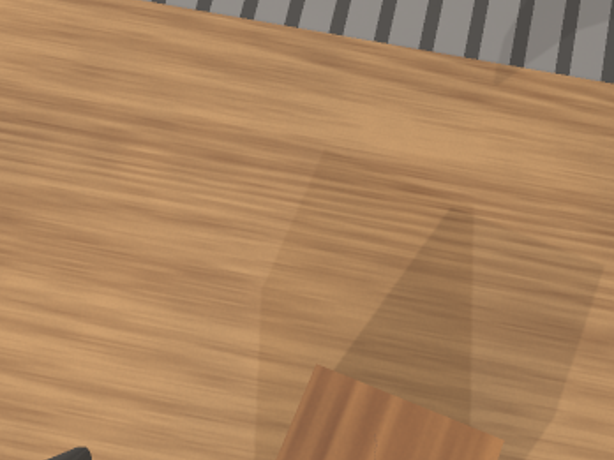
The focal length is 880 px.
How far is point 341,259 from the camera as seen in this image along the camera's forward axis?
0.242 meters

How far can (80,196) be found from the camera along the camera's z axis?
24.9 cm

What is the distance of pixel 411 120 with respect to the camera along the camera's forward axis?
0.256 m

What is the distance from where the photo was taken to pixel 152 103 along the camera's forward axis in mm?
258

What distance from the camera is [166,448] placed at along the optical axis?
0.225 metres

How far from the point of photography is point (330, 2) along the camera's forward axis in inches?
10.60

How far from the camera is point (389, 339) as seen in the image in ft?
0.768

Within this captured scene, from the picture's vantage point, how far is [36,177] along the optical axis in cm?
25.1

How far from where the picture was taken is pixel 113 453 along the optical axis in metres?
0.225
